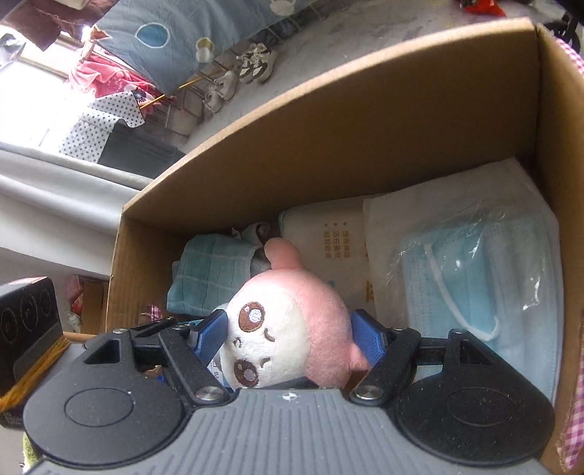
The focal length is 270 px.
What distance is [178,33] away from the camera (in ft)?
3.513

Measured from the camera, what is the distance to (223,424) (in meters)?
0.048

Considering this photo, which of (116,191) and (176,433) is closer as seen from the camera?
(176,433)

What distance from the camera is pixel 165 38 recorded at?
108.8 cm

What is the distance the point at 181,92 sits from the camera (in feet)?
5.058

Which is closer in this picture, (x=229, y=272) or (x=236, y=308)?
(x=236, y=308)

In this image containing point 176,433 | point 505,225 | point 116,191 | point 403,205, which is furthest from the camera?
point 116,191

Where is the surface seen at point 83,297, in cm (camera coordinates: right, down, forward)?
(-102.0, 23.8, 104.2)

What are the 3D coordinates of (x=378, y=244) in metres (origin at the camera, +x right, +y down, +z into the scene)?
(0.059, -0.003, 0.177)

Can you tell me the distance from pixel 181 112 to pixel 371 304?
193.7 centimetres

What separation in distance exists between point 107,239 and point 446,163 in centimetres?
120.3

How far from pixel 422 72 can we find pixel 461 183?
0.082m

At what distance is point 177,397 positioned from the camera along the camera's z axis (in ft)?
0.179

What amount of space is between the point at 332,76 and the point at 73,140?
137.7cm

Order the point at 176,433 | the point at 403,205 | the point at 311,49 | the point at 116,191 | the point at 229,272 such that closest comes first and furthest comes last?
the point at 176,433 → the point at 403,205 → the point at 229,272 → the point at 116,191 → the point at 311,49

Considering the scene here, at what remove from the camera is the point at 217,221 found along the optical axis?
260 mm

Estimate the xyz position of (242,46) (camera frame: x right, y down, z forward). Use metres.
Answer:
(-0.274, -1.159, 1.228)

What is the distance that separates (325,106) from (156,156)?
143.8 cm

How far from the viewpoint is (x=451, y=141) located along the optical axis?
120 mm

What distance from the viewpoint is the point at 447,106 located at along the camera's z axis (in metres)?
0.098

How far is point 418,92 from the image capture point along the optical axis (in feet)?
0.312

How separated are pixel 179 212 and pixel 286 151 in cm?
14.5

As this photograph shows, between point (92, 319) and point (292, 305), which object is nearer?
point (292, 305)
